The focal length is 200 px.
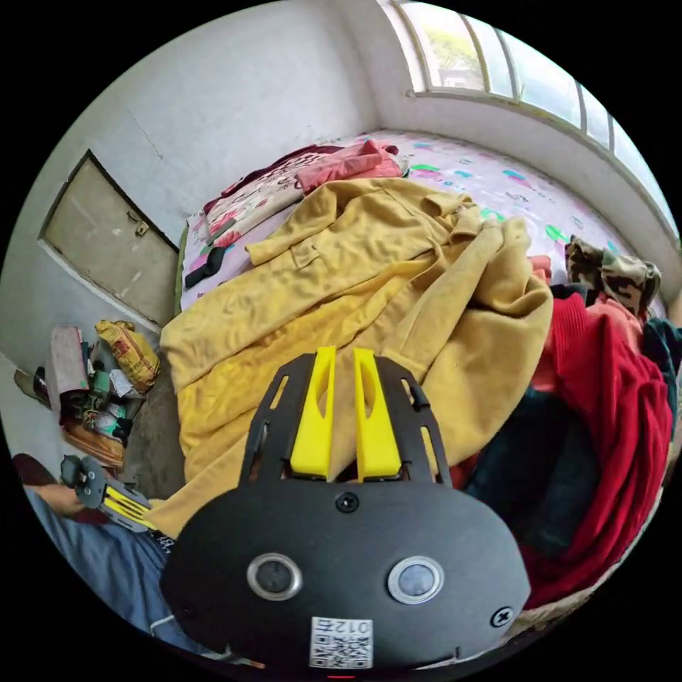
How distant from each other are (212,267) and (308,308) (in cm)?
61.8

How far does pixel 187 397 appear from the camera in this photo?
0.459 metres

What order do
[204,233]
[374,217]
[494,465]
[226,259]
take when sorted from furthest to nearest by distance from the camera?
1. [204,233]
2. [226,259]
3. [374,217]
4. [494,465]

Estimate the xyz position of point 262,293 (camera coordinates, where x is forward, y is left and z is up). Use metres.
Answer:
(0.548, 0.229, 0.154)

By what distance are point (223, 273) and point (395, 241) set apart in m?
0.677

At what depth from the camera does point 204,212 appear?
51.80 inches

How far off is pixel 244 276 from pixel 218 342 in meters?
0.271

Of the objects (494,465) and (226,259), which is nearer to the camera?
(494,465)

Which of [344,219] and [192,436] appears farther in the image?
[344,219]

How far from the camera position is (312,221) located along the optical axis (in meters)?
0.601

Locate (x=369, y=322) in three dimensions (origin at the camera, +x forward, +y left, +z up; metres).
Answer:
(0.414, -0.062, 0.049)

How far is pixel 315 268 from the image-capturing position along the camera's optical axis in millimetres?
513

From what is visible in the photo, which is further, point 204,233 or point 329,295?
point 204,233

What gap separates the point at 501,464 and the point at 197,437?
0.623 metres

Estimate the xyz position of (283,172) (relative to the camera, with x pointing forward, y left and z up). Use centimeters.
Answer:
(112.6, 42.4, 129.2)

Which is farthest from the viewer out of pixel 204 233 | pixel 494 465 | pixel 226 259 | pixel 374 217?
pixel 204 233

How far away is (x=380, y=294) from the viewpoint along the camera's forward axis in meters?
0.423

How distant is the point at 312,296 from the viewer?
1.549ft

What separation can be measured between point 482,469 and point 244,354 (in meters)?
0.519

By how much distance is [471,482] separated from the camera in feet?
0.605

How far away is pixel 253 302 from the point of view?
1.765 ft

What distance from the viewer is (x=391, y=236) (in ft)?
1.672

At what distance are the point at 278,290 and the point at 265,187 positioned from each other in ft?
3.657
